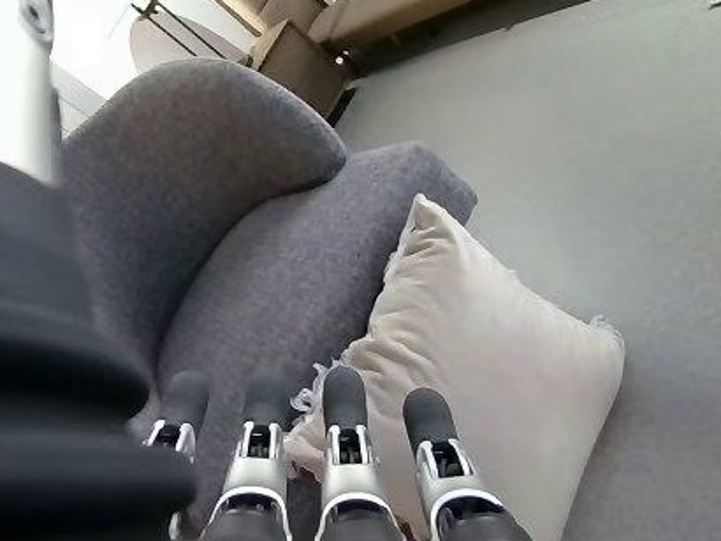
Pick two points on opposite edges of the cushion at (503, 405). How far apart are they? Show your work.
True span ≈ 33.9 cm
Edge pixels: (361, 339), (592, 447)
Apparent span = √((592 - 361)² + (447 - 339)²) = 255 px
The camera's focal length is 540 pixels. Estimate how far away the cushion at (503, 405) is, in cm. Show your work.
Distance = focal length × true span / apparent span = 540 × 33.9 / 255 = 71.8 cm
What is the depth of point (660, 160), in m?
0.99
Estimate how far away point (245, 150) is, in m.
1.07
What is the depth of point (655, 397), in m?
0.78
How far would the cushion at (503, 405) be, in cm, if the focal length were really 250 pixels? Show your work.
Distance = focal length × true span / apparent span = 250 × 33.9 / 255 = 33.2 cm
